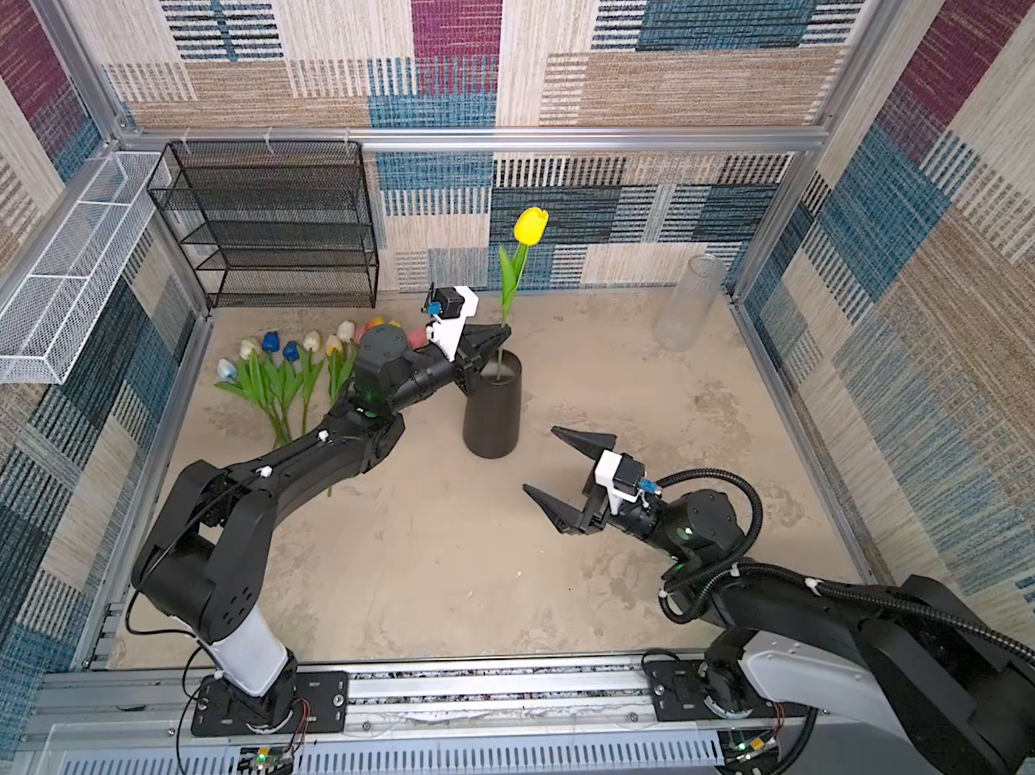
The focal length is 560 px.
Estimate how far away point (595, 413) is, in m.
1.04
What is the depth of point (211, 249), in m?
1.16
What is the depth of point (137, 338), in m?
1.02
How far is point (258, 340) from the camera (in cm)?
111.9
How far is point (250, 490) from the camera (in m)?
0.49
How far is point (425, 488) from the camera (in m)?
0.95
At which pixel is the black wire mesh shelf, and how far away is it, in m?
(261, 232), 1.139 m
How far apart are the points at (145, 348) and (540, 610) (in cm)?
83.3
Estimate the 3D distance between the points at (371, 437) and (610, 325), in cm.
71.5
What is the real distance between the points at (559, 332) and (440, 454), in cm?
38.6
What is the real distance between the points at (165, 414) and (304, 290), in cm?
38.1
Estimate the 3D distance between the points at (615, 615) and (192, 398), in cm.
83.7
